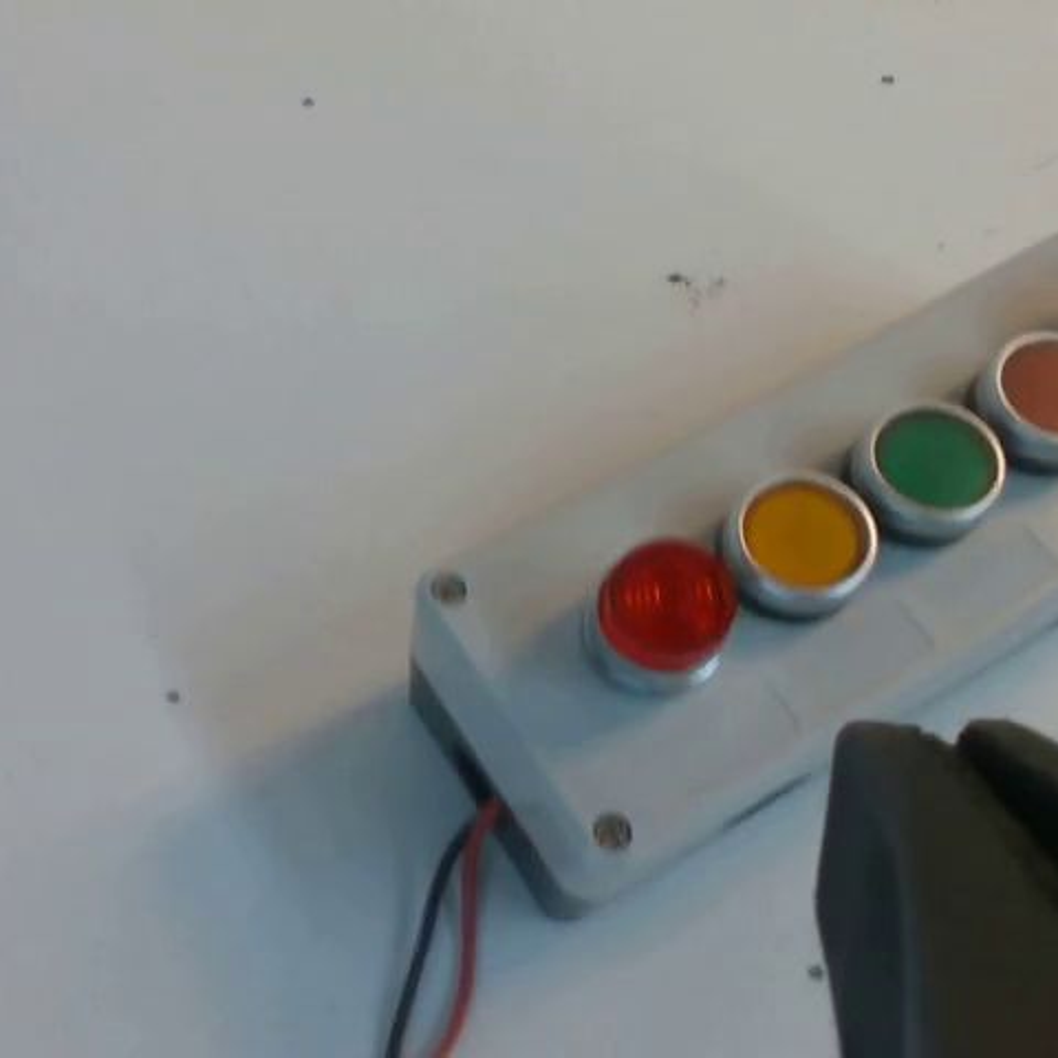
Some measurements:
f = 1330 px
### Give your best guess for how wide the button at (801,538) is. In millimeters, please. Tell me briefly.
Approximately 29 mm.

